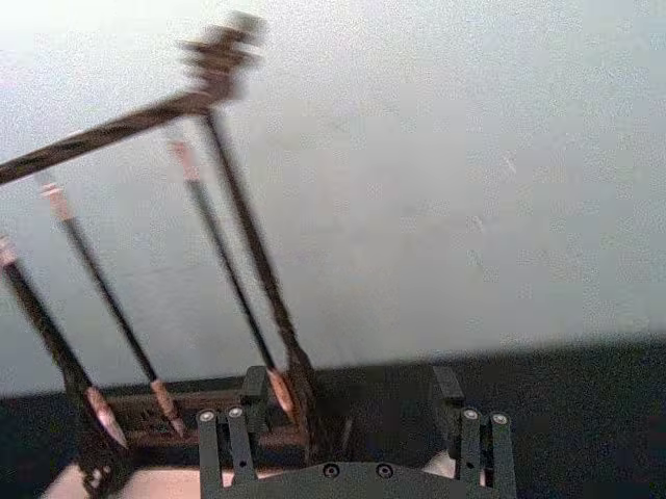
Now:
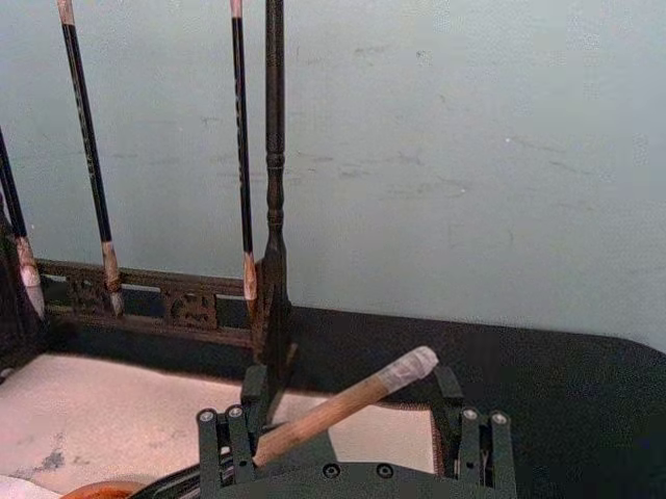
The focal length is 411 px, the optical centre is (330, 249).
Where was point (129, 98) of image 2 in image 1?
[148, 220]
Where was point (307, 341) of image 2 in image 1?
[364, 407]
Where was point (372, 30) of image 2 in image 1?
[339, 101]
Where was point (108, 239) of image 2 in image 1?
[155, 378]
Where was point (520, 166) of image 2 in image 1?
[533, 186]
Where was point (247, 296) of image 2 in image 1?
[283, 407]
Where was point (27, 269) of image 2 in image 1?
[101, 412]
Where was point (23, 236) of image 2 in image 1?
[90, 386]
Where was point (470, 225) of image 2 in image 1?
[498, 254]
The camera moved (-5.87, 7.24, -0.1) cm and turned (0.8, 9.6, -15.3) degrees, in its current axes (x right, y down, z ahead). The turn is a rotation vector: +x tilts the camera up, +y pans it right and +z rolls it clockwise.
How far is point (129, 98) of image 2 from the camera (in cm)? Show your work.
Same point in image 1: (148, 220)
Lens distortion: small
Without the rotation = (148, 220) rotated by (-0.8, -9.6, 15.3) degrees = (75, 162)
Disparity in y = 162 - 98 = 64 px
Pixels from centre = 162 - 249 = -87 px
Depth = (focal length · move down - pixels from centre · move ahead) / disparity = (411 · 7.24 - (-87) · (-0.1)) / 64 = (2975.64 - 8.7) / 64 = 2966.94 / 64 = 46.4 cm
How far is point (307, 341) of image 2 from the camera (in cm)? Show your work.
Same point in image 1: (364, 407)
Lens distortion: small
Without the rotation = (364, 407) rotated by (-0.8, -9.6, 15.3) degrees = (251, 409)
Disparity in y = 409 - 341 = 68 px
Pixels from centre = 409 - 249 = 160 px
Depth = (focal length · move down - pixels from centre · move ahead) / disparity = (411 · 7.24 - 160 · (-0.1)) / 68 = (2975.64 - (-16)) / 68 = 2991.64 / 68 = 44.0 cm
